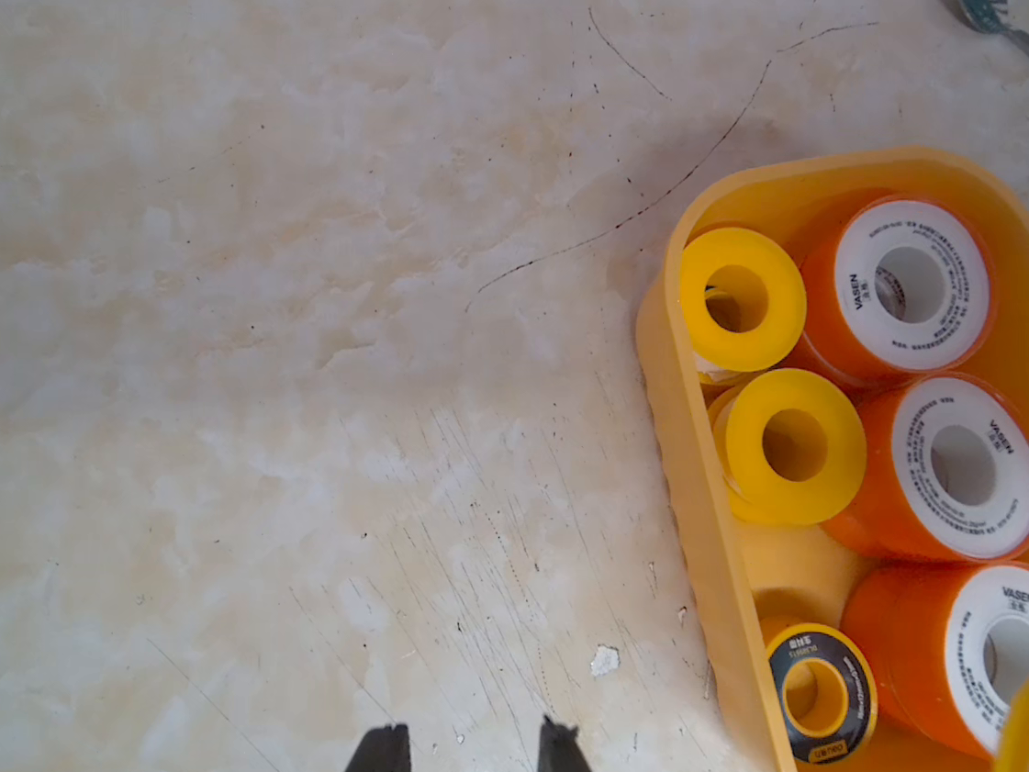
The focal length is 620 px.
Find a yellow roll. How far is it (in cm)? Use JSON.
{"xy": [743, 295], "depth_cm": 26.2}
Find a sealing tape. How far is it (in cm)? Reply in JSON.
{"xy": [945, 501], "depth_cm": 23.2}
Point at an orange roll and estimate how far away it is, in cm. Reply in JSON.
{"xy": [957, 632], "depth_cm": 22.6}
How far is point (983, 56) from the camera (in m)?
0.337
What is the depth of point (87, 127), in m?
0.285
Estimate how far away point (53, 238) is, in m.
0.274
